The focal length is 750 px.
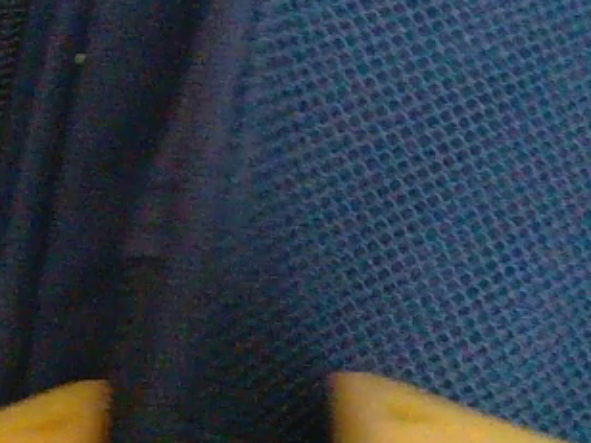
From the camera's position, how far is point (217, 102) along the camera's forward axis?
90 millimetres

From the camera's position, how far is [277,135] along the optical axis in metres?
0.09

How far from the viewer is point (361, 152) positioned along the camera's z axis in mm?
94

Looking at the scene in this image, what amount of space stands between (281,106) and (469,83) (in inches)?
1.11

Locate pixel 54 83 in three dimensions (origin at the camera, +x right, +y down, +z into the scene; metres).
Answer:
(-0.033, -0.019, 0.098)

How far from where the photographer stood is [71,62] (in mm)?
98

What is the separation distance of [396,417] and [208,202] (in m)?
0.03

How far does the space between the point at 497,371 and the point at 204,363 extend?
0.04 metres

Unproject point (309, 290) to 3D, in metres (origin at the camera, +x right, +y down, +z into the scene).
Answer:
(0.001, 0.008, 0.089)

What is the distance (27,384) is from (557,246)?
0.240 ft

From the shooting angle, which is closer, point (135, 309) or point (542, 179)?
point (135, 309)

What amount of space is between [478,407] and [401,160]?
0.03 metres

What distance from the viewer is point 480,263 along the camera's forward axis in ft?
0.33

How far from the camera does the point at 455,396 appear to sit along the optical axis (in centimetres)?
9.8

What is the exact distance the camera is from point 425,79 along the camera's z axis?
10.1cm

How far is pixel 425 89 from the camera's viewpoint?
0.10m

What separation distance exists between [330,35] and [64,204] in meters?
0.04

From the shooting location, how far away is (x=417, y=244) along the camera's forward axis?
9.6 centimetres

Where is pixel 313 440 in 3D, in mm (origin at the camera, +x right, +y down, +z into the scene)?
(2, 25, 88)

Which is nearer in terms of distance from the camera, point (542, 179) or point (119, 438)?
point (119, 438)
